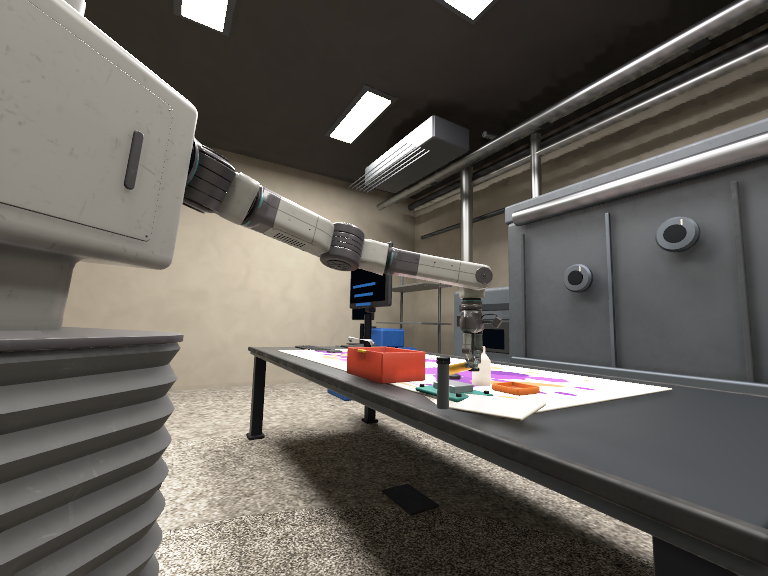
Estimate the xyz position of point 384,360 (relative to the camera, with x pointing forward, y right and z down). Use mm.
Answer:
(1245, 2, 261)

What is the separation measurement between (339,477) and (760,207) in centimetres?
280.9

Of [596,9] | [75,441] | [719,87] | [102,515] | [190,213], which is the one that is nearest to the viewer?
[75,441]

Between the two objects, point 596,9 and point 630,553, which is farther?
point 596,9

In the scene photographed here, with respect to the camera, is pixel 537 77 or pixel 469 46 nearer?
pixel 469 46

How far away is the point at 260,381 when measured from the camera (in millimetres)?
2935

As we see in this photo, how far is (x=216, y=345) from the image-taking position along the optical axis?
5.09m

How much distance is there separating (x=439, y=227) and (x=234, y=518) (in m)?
5.57

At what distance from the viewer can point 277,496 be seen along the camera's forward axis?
1942 mm

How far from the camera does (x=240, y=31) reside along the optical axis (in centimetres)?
315.5

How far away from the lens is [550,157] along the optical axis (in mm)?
4597

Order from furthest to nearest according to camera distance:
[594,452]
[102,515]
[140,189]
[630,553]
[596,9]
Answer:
[596,9], [630,553], [594,452], [140,189], [102,515]

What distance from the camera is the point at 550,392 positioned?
1.15 meters

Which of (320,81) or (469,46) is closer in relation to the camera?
(469,46)

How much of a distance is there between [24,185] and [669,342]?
276.7 cm

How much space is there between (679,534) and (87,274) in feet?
18.87

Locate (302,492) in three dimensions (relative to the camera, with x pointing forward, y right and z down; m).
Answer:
(1.995, -0.470, 1.179)

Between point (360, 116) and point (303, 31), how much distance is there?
1275mm

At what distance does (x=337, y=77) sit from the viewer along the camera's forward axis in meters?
3.71

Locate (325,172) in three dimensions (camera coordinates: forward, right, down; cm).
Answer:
(605.0, -102.3, -202.0)

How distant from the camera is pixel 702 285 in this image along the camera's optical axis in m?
1.99

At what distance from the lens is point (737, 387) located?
70.65 inches

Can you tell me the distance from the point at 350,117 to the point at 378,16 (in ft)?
4.74
